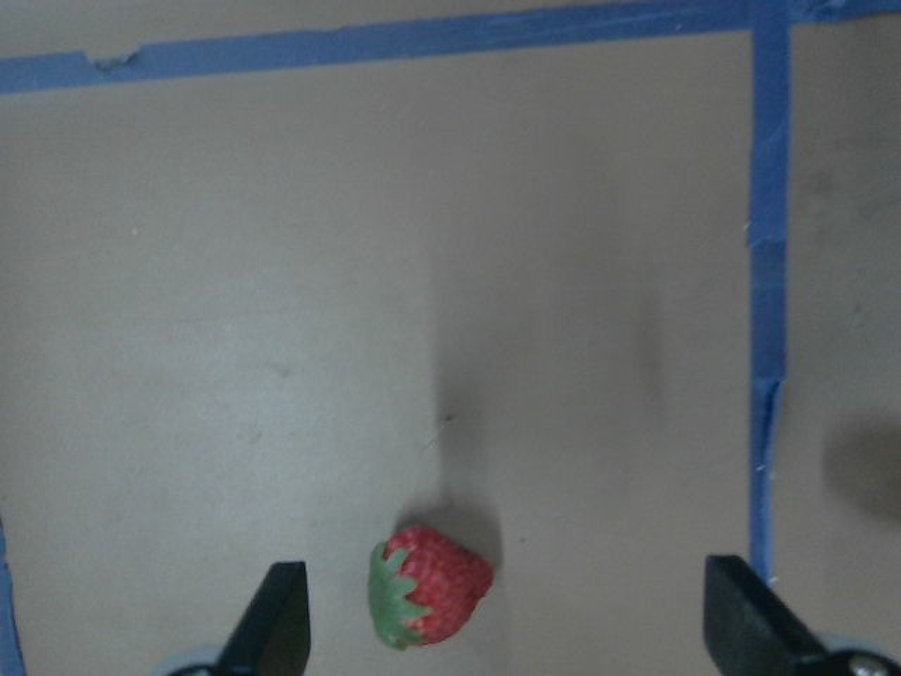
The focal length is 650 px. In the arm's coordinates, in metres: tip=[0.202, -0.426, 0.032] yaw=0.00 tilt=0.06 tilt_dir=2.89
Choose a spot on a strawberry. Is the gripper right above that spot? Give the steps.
Strawberry: at (430, 585)
Spot straight below the gripper: (501, 516)
Error right in the picture ≈ -0.020 m
Error up in the picture ≈ -0.010 m
Picture right, in the arm's axes = (cos(yaw), sin(yaw)) = (cos(0.00), sin(0.00)) = (1.000, 0.000)
Picture up, in the arm's axes = (-sin(yaw), cos(yaw)) = (0.000, 1.000)
Move = error right · picture right + error up · picture up = -0.020 · (1.000, 0.000) + (-0.010) · (0.000, 1.000) = (-0.020, -0.010) m
Target = tip + move = (0.202, -0.426) + (-0.020, -0.010) = (0.182, -0.436) m
Length of the move = √((-0.020)² + (-0.010)²) = 0.022 m
Lined up (within 0.02 m)? 0.022 ≥ 0.02, so no
